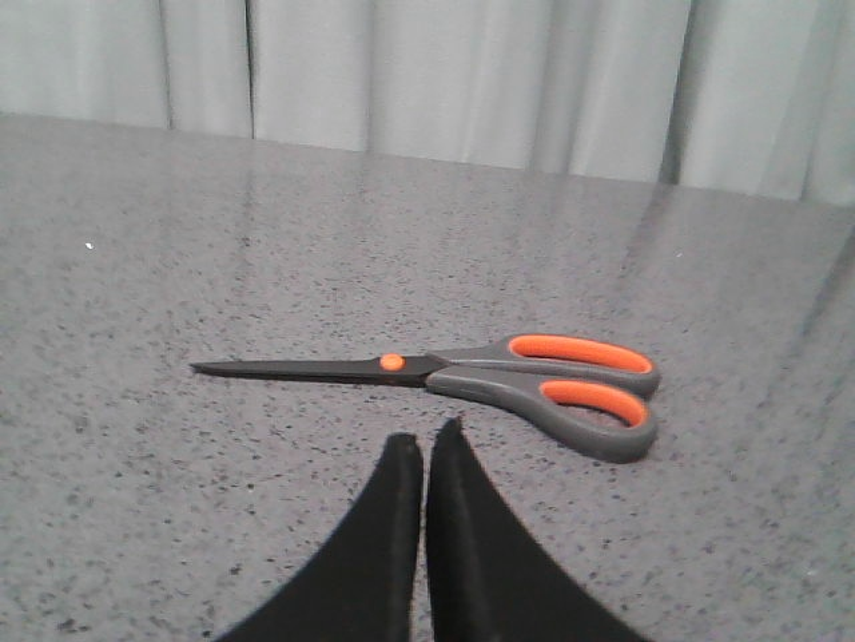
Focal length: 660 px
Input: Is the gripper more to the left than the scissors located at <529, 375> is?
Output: Yes
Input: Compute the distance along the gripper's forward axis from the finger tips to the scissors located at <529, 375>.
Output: Around 15.4 cm forward.
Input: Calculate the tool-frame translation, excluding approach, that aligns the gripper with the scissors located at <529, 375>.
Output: Shift 4.6 cm right and 5.9 cm down.
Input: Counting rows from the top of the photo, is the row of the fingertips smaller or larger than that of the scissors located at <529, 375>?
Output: The row number is larger for the fingertips.
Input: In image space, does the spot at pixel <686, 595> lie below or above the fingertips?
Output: The spot at pixel <686, 595> appears below the fingertips in the image.
